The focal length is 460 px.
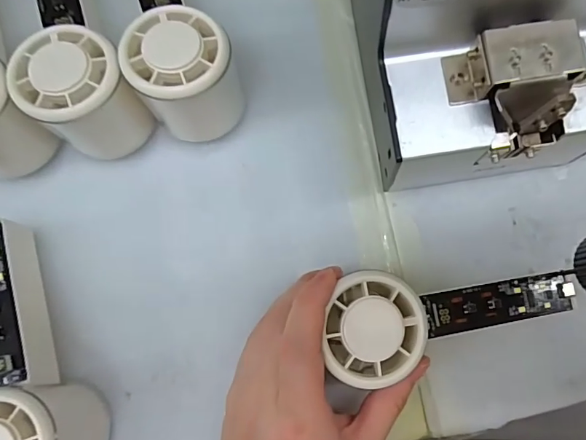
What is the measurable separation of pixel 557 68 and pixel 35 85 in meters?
0.260

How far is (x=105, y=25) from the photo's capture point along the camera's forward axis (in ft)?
1.070

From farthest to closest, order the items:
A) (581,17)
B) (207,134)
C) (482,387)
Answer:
(207,134) > (482,387) > (581,17)

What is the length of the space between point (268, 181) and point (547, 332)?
19.9 centimetres

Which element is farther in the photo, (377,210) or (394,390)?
(377,210)

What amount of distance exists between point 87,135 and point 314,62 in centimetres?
14.5

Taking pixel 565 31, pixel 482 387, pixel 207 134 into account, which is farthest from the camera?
pixel 207 134

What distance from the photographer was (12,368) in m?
0.261

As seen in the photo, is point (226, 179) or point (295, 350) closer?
point (295, 350)

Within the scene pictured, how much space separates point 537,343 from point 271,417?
16.5 centimetres

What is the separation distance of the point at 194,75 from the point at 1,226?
141 mm

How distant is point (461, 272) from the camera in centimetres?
27.3

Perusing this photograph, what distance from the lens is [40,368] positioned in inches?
10.73

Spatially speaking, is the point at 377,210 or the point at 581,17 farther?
the point at 377,210

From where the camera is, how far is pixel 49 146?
0.310m

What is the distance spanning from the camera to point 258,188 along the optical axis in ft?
0.995

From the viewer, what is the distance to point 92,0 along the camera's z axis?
32.9 cm

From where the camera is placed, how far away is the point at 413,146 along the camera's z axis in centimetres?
21.3

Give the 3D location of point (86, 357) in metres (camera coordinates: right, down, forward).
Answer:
(-0.121, 0.083, 0.296)

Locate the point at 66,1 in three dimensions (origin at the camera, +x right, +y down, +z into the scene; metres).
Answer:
(-0.131, -0.129, 0.297)

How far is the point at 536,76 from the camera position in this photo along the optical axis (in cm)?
18.9

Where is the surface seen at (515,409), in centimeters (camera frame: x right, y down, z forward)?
(13.5, 11.6, 25.7)

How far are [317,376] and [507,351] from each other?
5.12 inches
